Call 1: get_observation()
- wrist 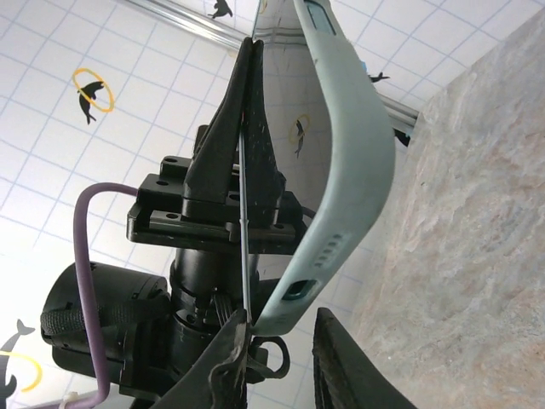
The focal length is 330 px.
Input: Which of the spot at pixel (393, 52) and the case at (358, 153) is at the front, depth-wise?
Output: case at (358, 153)
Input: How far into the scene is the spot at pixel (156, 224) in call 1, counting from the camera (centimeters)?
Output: 16.1
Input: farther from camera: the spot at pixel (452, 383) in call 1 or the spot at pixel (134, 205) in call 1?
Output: spot at pixel (452, 383) in call 1
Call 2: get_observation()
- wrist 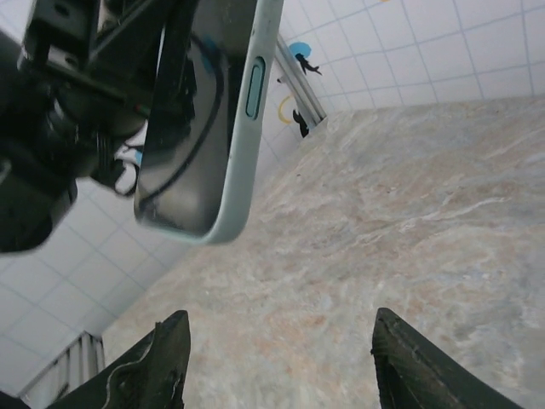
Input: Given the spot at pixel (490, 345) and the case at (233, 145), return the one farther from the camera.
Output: spot at pixel (490, 345)
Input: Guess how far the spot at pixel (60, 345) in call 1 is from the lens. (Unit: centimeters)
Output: 19.9
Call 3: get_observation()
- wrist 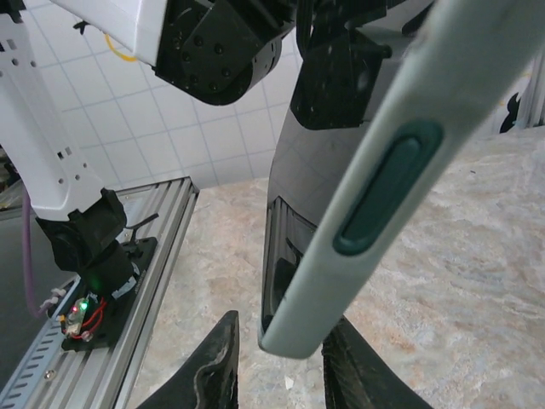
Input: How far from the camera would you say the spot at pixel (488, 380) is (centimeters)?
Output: 28.0
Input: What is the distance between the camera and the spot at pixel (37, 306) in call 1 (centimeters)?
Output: 62.5
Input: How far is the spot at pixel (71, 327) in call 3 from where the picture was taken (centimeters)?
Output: 40.0
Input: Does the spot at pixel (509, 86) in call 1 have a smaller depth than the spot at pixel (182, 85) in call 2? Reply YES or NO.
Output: NO
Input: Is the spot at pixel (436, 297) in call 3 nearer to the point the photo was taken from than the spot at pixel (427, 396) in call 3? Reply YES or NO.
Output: NO
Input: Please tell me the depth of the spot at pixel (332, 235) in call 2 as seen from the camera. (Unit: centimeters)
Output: 47.6
